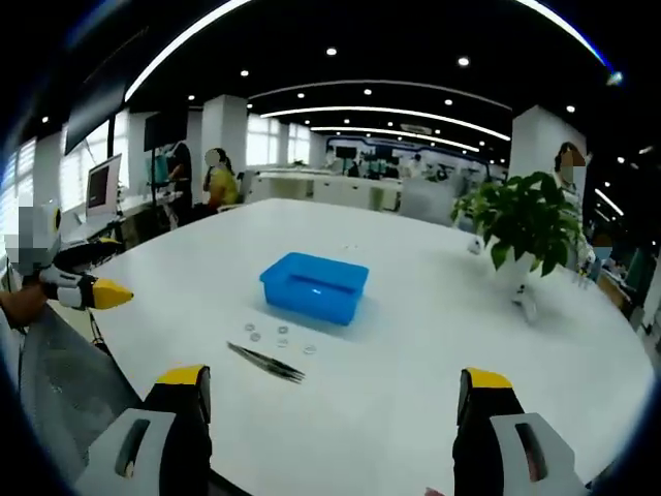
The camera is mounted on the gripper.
(1) When you look at this picture and think about how far things are from the camera, which would you say is nearer, the surface at (386, 125) or the surface at (231, 333)?
[1] the surface at (231, 333)
[2] the surface at (386, 125)
Solution: 1
(2) is the surface at (449, 190) closer than 39 inches to the camera
[1] Yes
[2] No
Solution: 2
(3) What is the true 3D distance from the surface at (418, 392) to the surface at (350, 363)?
[1] 8.2 inches
[2] 4.0 inches
[3] 17.1 inches
[4] 35.5 inches
Solution: 2
(4) Tell me the distance from the viewpoint to the surface at (418, 392).
[1] 8.9 inches
[2] 5.7 inches
Solution: 1
(5) What's the range from the camera to the surface at (394, 172)?
[1] 88.0 inches
[2] 130.2 inches
[3] 285.1 inches
[4] 192.7 inches
Solution: 4
(6) Range to the surface at (350, 363)?
[1] 10.7 inches
[2] 21.8 inches
Solution: 1
(7) How much distance separates the camera from the surface at (384, 427)?
[1] 16.5 inches
[2] 7.3 inches
[3] 24.9 inches
[4] 11.0 inches
Solution: 2
(8) Length of the straight line joining the surface at (231, 333) and the surface at (449, 190)?
[1] 127.1 inches
[2] 69.2 inches
[3] 37.7 inches
Solution: 2
